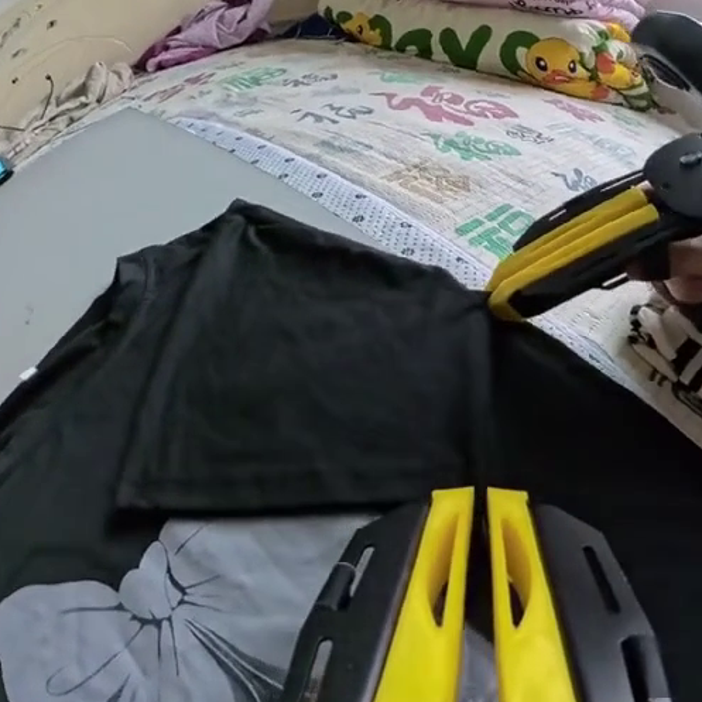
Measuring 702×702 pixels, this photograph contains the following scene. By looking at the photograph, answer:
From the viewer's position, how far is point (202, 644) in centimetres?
15.8

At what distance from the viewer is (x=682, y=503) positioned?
0.168 metres

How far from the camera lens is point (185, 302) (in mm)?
300

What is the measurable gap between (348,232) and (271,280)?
0.096m

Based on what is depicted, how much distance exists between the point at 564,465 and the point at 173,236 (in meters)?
0.403

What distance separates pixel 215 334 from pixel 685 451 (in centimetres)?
33.0

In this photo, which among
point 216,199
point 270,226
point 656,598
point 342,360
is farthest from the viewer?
point 216,199

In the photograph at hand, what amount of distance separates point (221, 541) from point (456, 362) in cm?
16.9

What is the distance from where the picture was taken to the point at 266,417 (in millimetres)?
228

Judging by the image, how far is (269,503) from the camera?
197mm

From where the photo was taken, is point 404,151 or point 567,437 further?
point 404,151

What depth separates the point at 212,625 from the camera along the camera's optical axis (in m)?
0.165

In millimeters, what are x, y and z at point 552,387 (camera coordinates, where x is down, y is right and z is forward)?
(19, 127, 230)

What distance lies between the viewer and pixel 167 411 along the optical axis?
243mm

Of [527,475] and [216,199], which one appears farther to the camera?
[216,199]

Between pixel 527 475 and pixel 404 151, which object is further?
pixel 404 151

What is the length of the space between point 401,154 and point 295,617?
20.05 inches

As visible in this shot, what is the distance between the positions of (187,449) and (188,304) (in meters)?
0.120

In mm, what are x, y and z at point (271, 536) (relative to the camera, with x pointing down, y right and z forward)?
(90, -45, 192)

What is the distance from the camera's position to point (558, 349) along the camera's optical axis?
0.826ft

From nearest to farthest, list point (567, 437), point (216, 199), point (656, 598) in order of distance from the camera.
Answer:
1. point (656, 598)
2. point (567, 437)
3. point (216, 199)

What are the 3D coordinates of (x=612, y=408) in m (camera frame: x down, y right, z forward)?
(0.029, 0.167, 0.217)

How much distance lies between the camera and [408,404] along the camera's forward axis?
0.734ft
